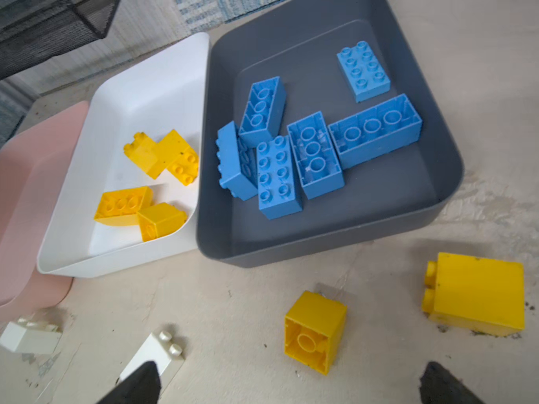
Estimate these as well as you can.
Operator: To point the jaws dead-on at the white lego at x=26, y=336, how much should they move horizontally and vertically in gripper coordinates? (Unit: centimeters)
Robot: To line the gripper up with the white lego at x=26, y=336 in its own frame, it should move 23.8 centimeters left and 9.9 centimeters down.
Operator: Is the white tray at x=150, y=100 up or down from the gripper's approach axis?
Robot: To aim directly at the white tray at x=150, y=100, the end effector must shift, in its own frame, up.
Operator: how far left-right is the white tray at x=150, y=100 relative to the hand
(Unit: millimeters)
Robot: Maybe 202 millimeters left.
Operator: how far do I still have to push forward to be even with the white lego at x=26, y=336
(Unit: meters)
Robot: Around 0.116 meters forward.
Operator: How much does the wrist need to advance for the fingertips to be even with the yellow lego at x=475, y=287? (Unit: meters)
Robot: Roughly 0.048 meters.
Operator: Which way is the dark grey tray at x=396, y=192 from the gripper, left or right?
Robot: Easy: right.
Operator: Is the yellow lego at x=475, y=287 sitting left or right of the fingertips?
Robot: Right, that's it.
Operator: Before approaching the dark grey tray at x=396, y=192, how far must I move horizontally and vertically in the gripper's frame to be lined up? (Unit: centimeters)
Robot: Move the gripper 8.3 centimeters right and 2.2 centimeters up.
